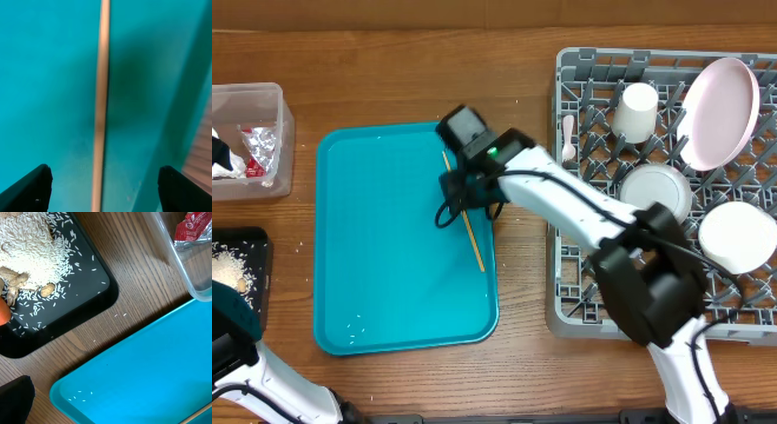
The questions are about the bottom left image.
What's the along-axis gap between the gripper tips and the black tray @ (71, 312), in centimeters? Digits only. 18.7
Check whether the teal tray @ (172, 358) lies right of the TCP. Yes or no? Yes.
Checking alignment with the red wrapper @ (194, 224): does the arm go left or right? right
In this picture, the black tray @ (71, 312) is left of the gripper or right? left
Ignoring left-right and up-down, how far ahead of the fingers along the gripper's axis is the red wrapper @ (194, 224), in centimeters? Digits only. 16.0
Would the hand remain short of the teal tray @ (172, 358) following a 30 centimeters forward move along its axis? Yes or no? No.
